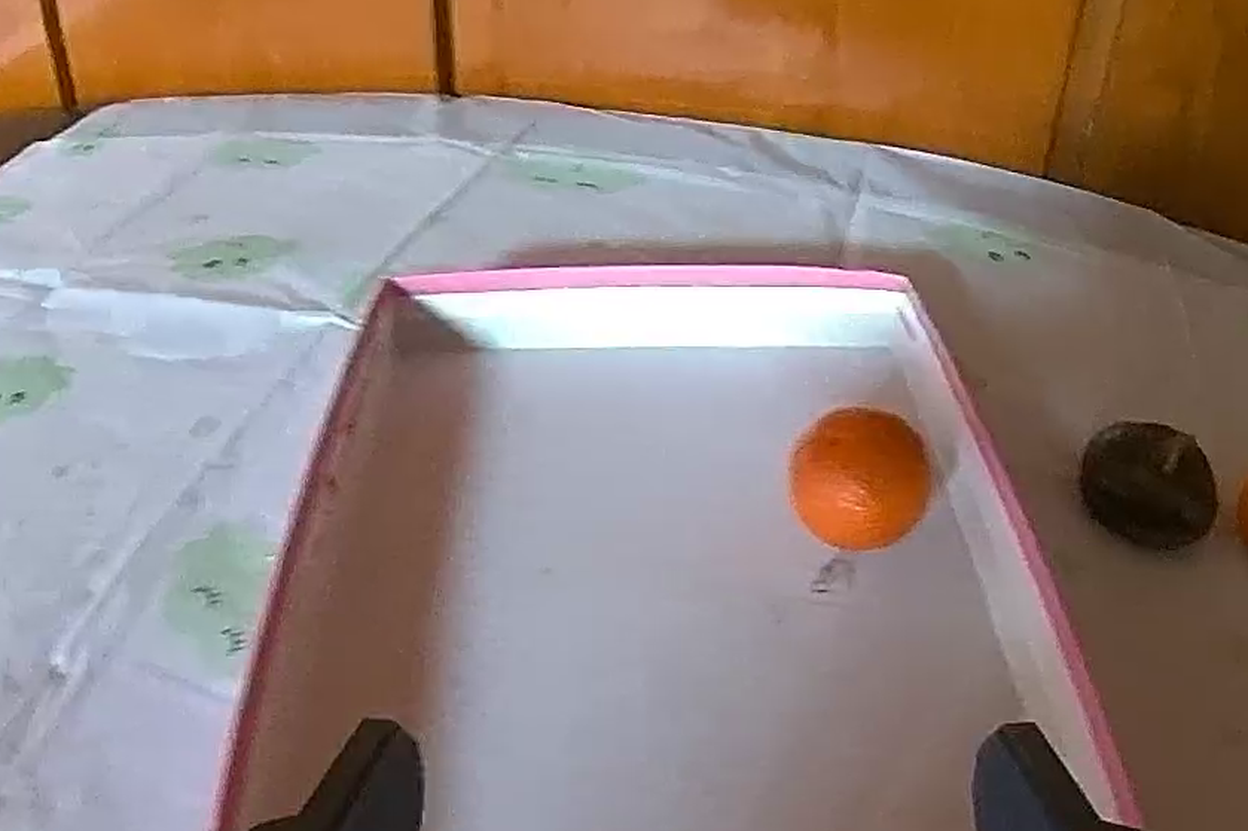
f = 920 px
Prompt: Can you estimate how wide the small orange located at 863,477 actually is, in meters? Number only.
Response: 0.038

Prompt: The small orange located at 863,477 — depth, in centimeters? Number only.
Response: 23.3

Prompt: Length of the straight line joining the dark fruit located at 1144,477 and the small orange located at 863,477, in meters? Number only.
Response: 0.101

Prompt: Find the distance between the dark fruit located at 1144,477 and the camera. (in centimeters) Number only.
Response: 26.2

